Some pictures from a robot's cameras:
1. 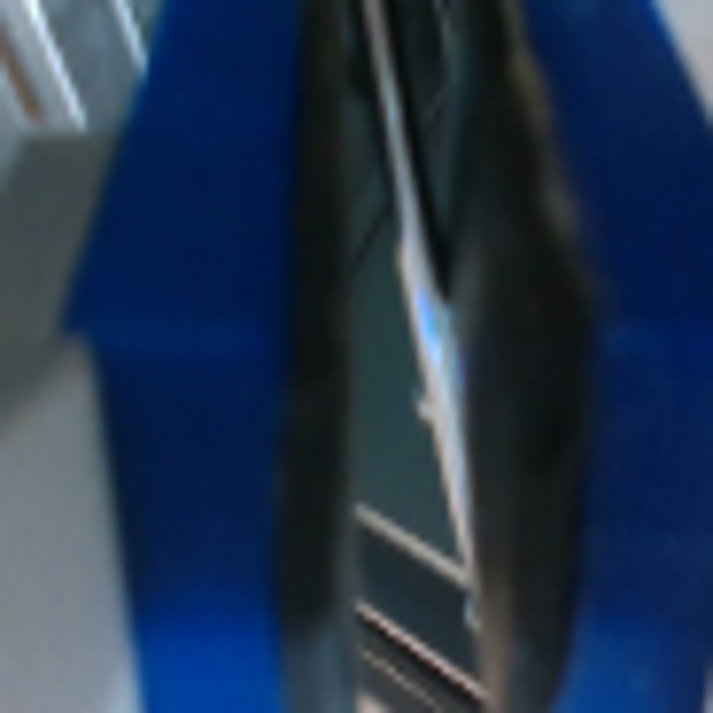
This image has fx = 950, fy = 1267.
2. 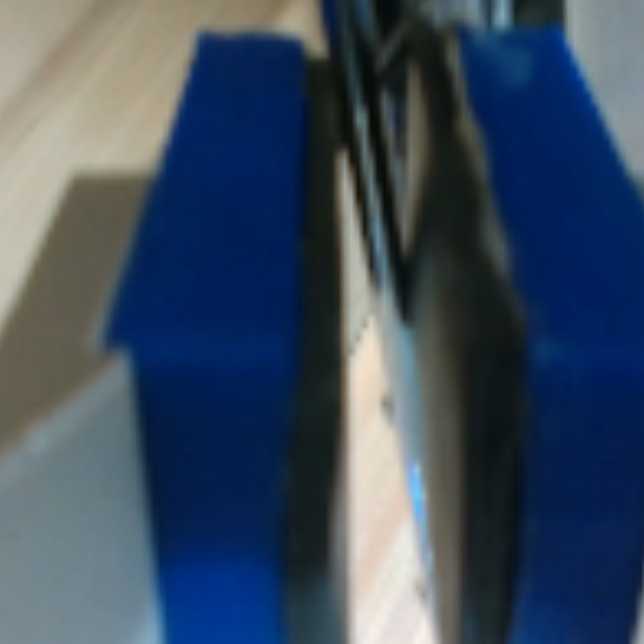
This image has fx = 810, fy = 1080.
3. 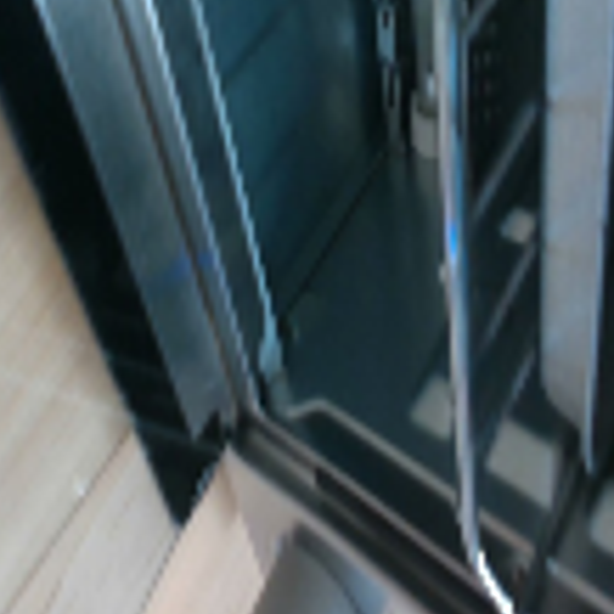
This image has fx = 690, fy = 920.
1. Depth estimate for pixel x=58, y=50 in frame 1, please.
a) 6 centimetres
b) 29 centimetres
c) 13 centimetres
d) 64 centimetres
c
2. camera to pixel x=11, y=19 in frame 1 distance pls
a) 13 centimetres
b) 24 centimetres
a
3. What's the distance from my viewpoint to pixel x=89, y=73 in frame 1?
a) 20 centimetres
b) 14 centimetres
b
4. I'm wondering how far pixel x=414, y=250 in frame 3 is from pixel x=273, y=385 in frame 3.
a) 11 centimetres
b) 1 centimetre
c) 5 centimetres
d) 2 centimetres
c
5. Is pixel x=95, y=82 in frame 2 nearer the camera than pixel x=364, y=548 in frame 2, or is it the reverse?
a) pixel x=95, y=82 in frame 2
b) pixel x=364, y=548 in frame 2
a
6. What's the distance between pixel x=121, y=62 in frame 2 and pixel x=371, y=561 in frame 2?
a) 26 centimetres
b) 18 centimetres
b
